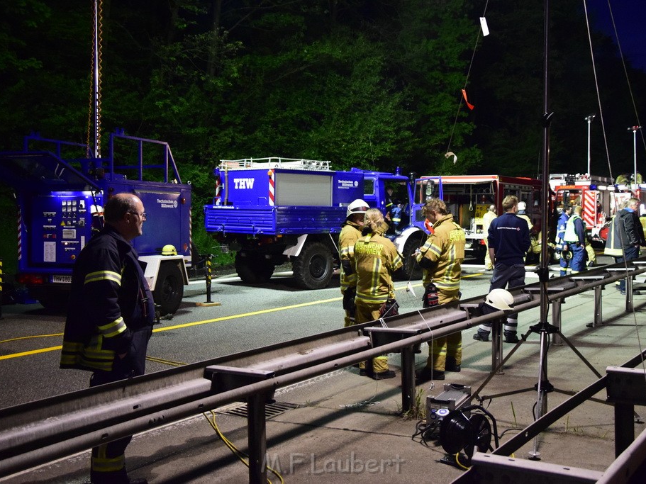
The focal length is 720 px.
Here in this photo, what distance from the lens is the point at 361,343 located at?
17.5 feet

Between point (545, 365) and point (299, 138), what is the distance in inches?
843

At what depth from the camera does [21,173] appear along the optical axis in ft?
38.6

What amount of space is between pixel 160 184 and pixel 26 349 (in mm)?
4203

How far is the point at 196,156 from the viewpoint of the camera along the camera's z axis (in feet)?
81.0

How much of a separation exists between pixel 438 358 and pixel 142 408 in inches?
171

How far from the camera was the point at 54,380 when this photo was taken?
7.61 meters

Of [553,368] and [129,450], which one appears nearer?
[129,450]

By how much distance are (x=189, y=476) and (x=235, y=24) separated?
24827 millimetres

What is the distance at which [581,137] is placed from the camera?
54918 mm

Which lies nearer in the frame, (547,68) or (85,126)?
(547,68)

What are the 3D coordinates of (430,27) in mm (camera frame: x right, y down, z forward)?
(4983, -9998, 33598)

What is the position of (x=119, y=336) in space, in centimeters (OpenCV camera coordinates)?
(-119, 55, 424)

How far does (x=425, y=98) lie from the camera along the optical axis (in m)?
33.6

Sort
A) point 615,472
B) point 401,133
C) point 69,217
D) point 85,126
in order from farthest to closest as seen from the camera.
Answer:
1. point 401,133
2. point 85,126
3. point 69,217
4. point 615,472

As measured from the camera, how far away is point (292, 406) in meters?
6.60

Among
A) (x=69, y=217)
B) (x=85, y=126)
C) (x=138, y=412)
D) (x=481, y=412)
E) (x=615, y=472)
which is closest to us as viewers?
(x=615, y=472)

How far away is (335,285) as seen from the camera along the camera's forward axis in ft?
55.8

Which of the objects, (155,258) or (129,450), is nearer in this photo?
(129,450)

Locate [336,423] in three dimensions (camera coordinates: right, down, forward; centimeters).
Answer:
(11, 150, 596)

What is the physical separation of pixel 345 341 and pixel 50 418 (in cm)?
244

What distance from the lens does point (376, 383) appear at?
7361 millimetres

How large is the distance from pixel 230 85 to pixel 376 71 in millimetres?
6455
